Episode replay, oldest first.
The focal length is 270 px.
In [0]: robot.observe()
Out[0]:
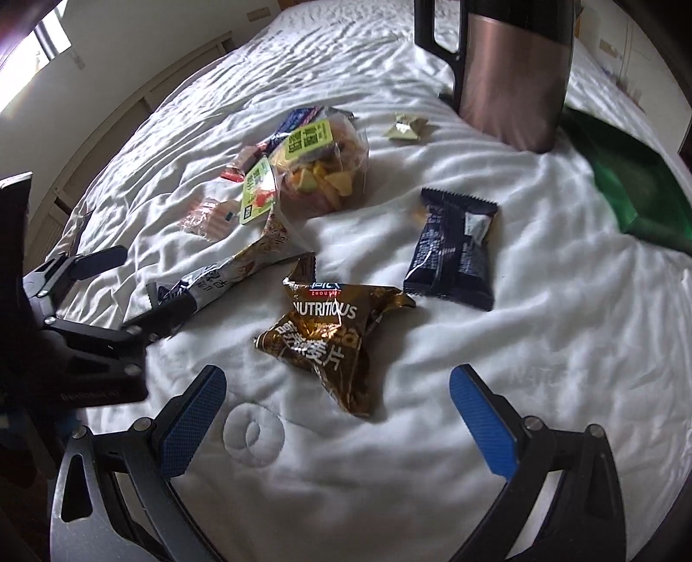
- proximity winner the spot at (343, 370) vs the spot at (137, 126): the spot at (343, 370)
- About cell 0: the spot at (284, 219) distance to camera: 20.9 cm
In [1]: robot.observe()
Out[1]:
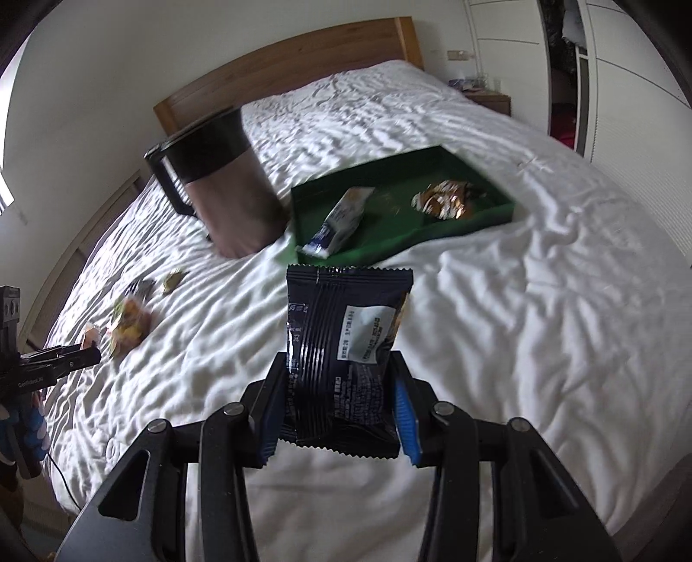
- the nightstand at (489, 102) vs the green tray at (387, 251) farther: the nightstand
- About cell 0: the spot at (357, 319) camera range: 15.0 cm
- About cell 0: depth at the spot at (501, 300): 15.2 cm
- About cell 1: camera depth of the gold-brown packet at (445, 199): 31.3 cm
